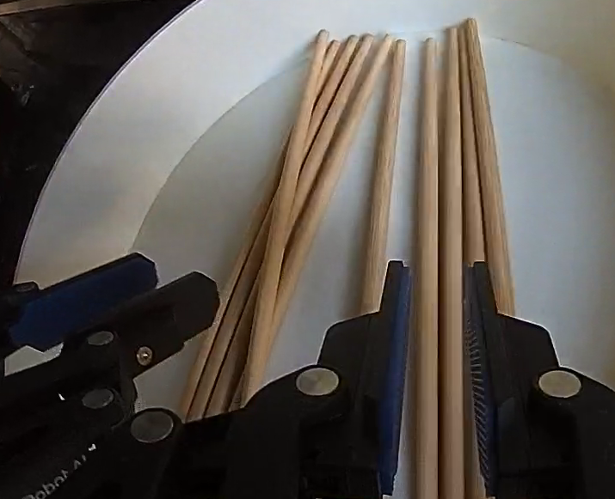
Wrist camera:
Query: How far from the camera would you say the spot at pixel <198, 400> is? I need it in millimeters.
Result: roughly 208 millimeters
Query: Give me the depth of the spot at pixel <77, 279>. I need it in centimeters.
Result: roughly 16.6 centimeters
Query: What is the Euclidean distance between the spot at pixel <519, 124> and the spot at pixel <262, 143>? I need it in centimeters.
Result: roughly 11.8 centimeters
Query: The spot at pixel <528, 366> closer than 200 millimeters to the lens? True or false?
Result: true
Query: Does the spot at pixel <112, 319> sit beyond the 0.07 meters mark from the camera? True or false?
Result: true
